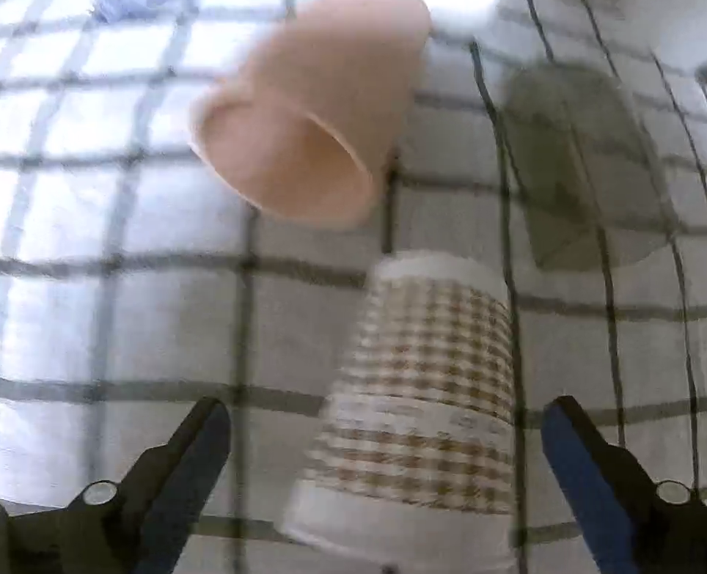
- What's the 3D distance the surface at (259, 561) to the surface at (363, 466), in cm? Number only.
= 8.2
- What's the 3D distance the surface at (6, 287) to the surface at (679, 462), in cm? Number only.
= 34.9
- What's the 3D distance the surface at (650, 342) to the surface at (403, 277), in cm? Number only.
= 15.6
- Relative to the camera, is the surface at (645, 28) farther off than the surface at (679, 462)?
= yep
